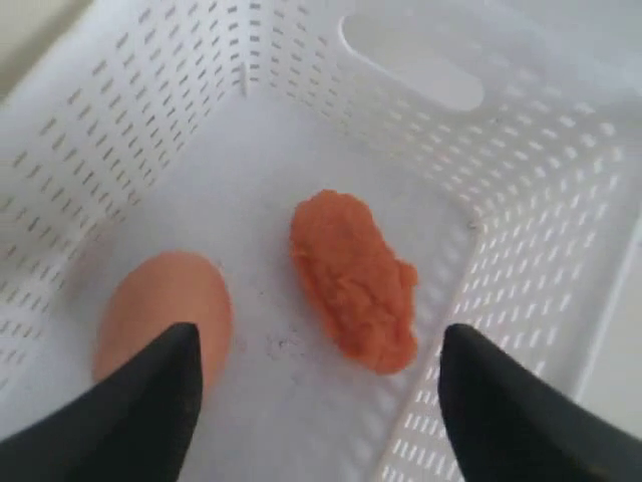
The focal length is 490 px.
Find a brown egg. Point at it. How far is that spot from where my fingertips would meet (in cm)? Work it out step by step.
Where the fingertips would meet: pixel (325, 360), depth ≈ 12.0 cm
Brown egg: pixel (177, 286), depth ≈ 16.6 cm
Ahead = object depth - fingertip depth = 16.6 - 12.0 = 4.6 cm
Right of the fingertips ≈ -4.9 cm
Down from the fingertips ≈ -1.2 cm
Distance = √(ahead² + right² + down²) = √(4.6² + (-4.9)² + (-1.2)²) = 6.8 cm
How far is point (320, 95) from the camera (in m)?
0.202
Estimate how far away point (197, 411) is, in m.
0.115
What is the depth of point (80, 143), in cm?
13.9
